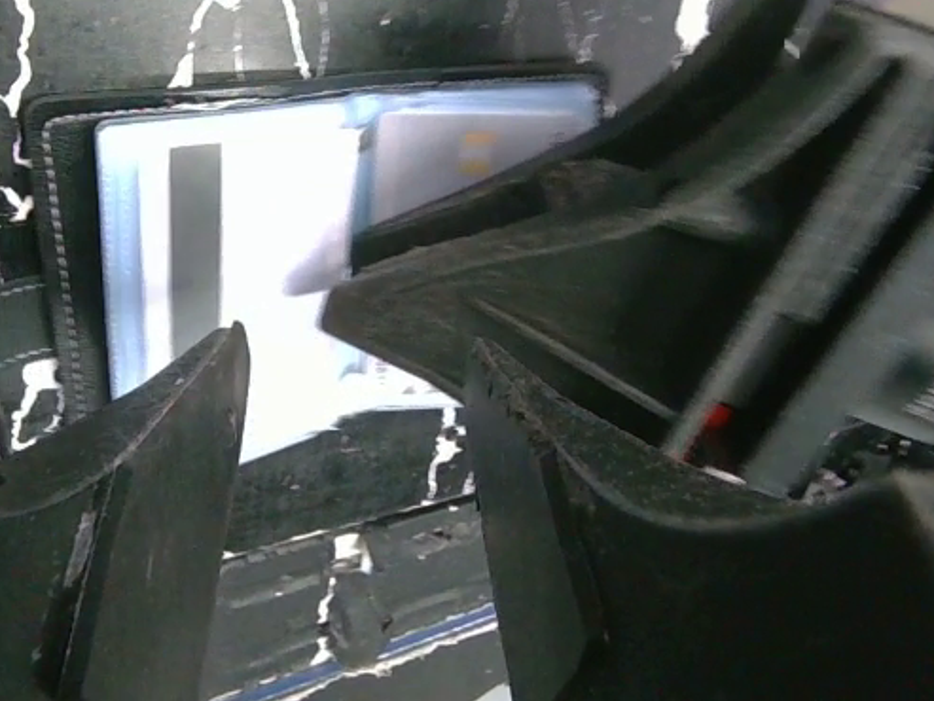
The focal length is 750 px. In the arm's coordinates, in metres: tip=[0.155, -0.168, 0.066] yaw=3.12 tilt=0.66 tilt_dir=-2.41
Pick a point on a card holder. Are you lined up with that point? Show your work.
Card holder: at (61, 124)
Where the gripper would land if it went straight down: (271, 267)
Gap right in the picture ≈ -0.042 m
Gap up in the picture ≈ 0.039 m
Picture right, in the arm's axes = (cos(yaw), sin(yaw)) = (cos(3.12), sin(3.12)) = (-1.000, 0.022)
Picture up, in the arm's axes = (-sin(yaw), cos(yaw)) = (-0.022, -1.000)
Move = gap right × picture right + gap up × picture up = -0.042 × (-1.000, 0.022) + 0.039 × (-0.022, -1.000) = (0.041, -0.040) m
Target = tip + move = (0.155, -0.168) + (0.041, -0.040) = (0.196, -0.208) m
Length of the move = √(0.041² + (-0.040)²) = 0.057 m
Lined up (within 0.02 m)? 0.057 ≥ 0.02, so no
